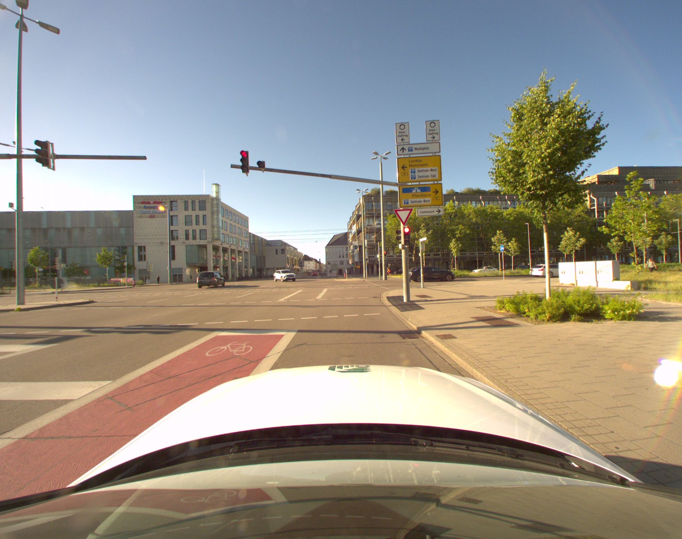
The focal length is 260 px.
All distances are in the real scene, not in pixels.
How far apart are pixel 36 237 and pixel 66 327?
81907 mm

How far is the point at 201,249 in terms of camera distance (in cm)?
6407

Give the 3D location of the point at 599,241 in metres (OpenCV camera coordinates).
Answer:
(63.05, -6.56, 63.51)

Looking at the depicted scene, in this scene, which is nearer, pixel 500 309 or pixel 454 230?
pixel 500 309

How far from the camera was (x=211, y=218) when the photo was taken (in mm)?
62801

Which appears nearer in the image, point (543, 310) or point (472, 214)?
point (543, 310)

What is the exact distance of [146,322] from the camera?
7933 mm

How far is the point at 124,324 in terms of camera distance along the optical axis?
24.8 feet

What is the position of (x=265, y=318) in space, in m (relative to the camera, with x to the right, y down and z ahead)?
(-2.52, 1.58, 8.06)

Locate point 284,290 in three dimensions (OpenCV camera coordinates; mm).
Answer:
(-4696, 1714, 19378)

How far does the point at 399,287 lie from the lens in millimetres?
19563

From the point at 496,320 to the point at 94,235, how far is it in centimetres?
8255

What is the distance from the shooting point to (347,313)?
28.7ft

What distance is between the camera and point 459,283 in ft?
70.1

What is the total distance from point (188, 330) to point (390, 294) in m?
10.5

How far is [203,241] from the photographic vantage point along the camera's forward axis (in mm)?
61490

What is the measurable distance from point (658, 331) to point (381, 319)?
5.70 m

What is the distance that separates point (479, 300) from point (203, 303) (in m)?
12.6

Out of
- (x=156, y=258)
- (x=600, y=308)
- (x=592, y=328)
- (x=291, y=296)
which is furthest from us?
(x=156, y=258)

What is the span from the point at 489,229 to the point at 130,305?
202 feet

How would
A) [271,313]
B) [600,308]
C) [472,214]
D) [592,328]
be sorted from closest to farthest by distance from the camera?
[592,328] < [600,308] < [271,313] < [472,214]

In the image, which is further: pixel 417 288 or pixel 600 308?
pixel 417 288

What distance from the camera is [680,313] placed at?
6.08 metres
